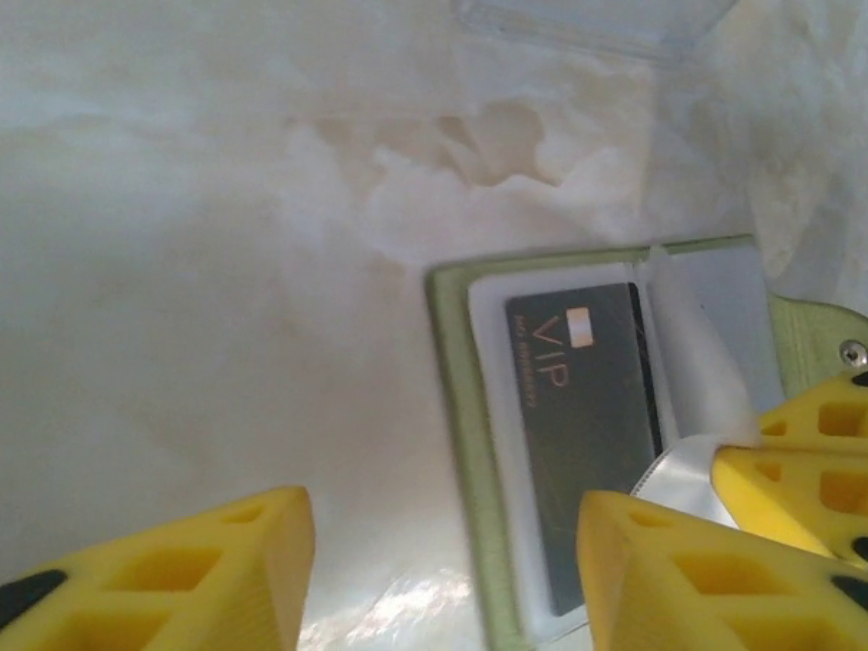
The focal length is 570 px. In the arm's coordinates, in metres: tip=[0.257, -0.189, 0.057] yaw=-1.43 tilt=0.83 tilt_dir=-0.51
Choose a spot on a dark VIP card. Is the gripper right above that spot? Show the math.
Dark VIP card: pixel (586, 429)
Going straight down, the gripper lands at: (338, 485)
Error right in the image ≈ 0.075 m
Error up in the image ≈ 0.013 m
Image right, in the arm's axes = (cos(yaw), sin(yaw)) = (cos(-1.43), sin(-1.43)) = (0.140, -0.990)
Image up, in the arm's axes = (-sin(yaw), cos(yaw)) = (0.990, 0.140)
Move = error right · image right + error up · image up = 0.075 · (0.140, -0.990) + 0.013 · (0.990, 0.140) = (0.023, -0.072) m
Goal = tip + move = (0.257, -0.189) + (0.023, -0.072) = (0.280, -0.261) m
Length of the move = √(0.023² + (-0.072)²) = 0.076 m
Lined up (within 0.02 m)? 0.076 ≥ 0.02, so no
